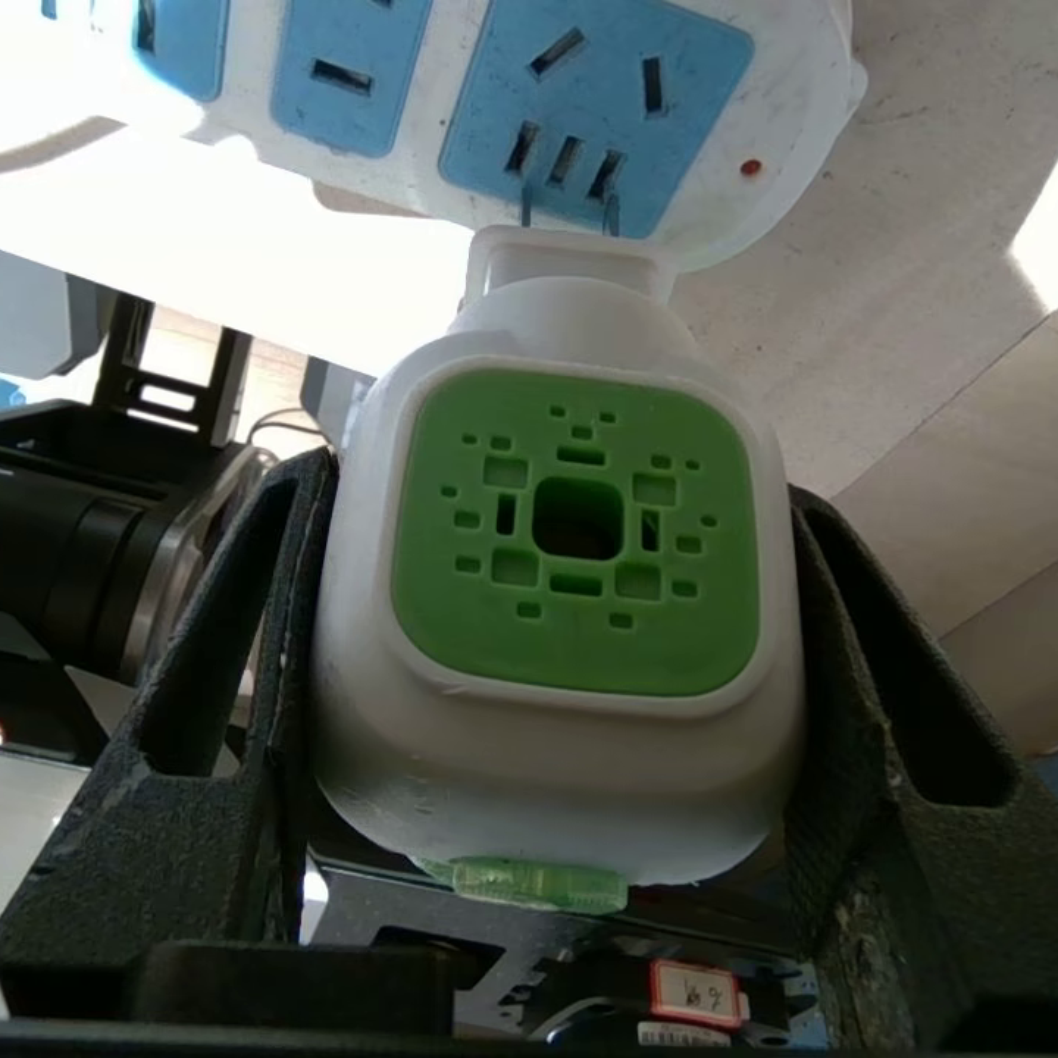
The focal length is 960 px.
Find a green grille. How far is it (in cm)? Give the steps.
Location: (576, 516)
Edge pixels: (400, 511), (755, 555)
Size in pixels = sqrt((755 - 400)^2 + (555 - 511)^2) = 358 px
Physical size ≈ 3.8 cm
Depth = focal length * physical size / size in pixels = 960 * 3.8 / 358 = 10.2 cm
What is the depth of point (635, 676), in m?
0.096
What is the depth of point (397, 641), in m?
0.097
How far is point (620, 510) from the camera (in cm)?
10.3
